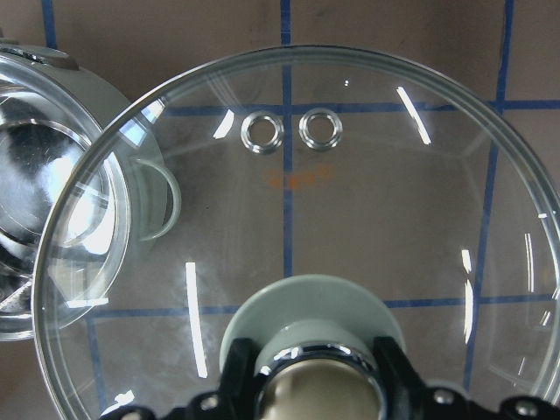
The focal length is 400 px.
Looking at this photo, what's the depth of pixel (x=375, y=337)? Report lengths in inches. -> 5.8in
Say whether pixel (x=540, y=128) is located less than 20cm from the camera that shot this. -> No
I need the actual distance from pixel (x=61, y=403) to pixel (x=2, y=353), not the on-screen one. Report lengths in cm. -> 38.0cm
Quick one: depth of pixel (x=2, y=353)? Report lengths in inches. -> 19.4in
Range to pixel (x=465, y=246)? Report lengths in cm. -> 49.9cm
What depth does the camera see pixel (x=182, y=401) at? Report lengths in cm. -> 36.7cm
